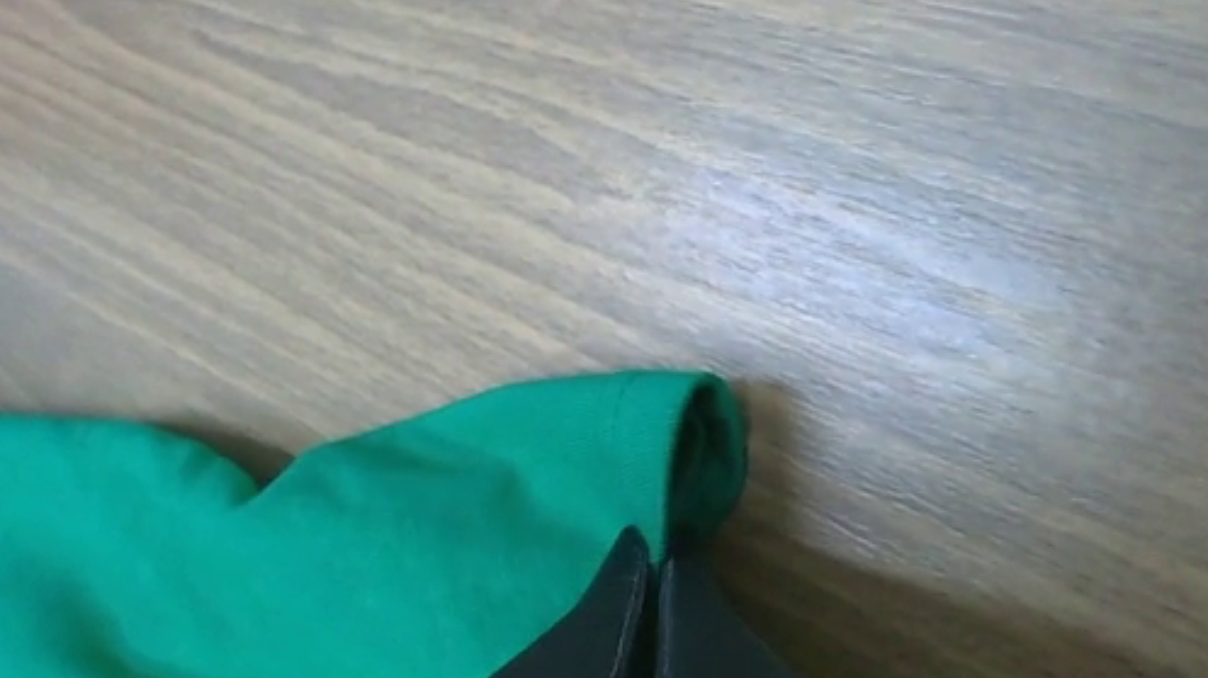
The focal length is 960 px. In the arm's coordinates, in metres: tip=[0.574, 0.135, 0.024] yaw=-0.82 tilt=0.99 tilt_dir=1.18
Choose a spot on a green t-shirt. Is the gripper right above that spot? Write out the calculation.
Green t-shirt: at (105, 574)
Spot straight below the gripper: (683, 544)
Offset right in the image ~ -0.168 m
Offset up in the image ~ -0.018 m
Image right, in the arm's axes = (cos(yaw), sin(yaw)) = (cos(-0.82), sin(-0.82)) = (0.682, -0.731)
Image up, in the arm's axes = (-sin(yaw), cos(yaw)) = (0.731, 0.682)
Move = offset right * image right + offset up * image up = -0.168 * (0.682, -0.731) + (-0.018) * (0.731, 0.682) = (-0.128, 0.111) m
New position = tip + move = (0.574, 0.135) + (-0.128, 0.111) = (0.446, 0.246) m
Length of the move = sqrt((-0.128)**2 + 0.111**2) = 0.169 m
Lined up (within 0.02 m)? 0.169 >= 0.02, so no
